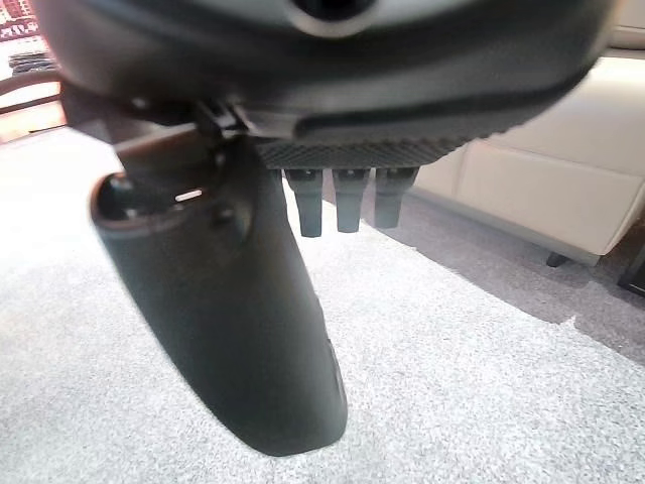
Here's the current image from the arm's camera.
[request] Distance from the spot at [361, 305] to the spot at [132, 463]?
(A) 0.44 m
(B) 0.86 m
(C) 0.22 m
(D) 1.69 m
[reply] (A)
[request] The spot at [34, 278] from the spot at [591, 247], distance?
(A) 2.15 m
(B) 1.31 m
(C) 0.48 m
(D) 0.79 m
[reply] (B)
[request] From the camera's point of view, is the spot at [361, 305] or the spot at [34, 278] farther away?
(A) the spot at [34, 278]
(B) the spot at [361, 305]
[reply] (A)
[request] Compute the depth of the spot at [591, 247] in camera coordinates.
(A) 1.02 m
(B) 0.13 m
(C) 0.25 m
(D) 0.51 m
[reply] (D)
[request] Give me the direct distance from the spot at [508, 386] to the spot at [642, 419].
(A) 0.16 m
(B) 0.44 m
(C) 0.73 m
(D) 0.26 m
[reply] (A)
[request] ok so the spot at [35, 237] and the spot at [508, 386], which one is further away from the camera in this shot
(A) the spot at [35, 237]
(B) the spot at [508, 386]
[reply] (A)
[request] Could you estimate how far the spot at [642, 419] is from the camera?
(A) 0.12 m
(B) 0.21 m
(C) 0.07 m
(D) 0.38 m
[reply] (D)
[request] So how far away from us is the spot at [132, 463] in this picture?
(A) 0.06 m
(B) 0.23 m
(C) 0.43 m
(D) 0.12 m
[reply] (C)
